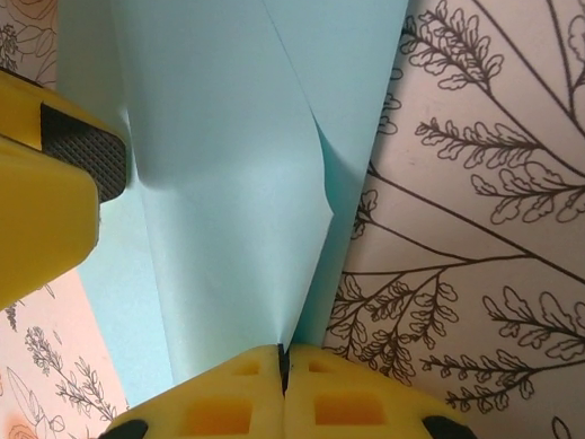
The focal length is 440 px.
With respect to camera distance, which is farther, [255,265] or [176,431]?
[255,265]

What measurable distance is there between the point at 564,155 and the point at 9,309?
185 millimetres

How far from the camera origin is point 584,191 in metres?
0.062

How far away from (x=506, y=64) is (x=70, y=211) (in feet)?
0.234

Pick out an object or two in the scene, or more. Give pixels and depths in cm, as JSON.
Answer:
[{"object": "paper", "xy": [219, 155], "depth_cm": 9.2}]

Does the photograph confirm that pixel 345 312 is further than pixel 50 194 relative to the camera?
Yes

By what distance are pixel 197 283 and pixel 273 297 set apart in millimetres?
22

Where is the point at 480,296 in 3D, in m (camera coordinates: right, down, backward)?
(0.031, 0.012, -0.073)

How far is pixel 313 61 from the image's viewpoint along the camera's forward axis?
0.077 m

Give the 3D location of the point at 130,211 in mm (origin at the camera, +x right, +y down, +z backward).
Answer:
(-43, -2, -114)

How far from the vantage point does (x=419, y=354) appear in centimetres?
8.1

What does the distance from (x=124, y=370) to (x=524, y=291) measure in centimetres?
11.2

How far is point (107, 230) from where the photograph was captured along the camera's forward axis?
0.399 ft

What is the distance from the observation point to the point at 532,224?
6.7cm

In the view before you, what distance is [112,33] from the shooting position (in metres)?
0.105

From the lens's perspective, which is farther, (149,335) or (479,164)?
(149,335)

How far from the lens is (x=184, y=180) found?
0.099 m

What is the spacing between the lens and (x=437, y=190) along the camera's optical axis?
0.238 feet
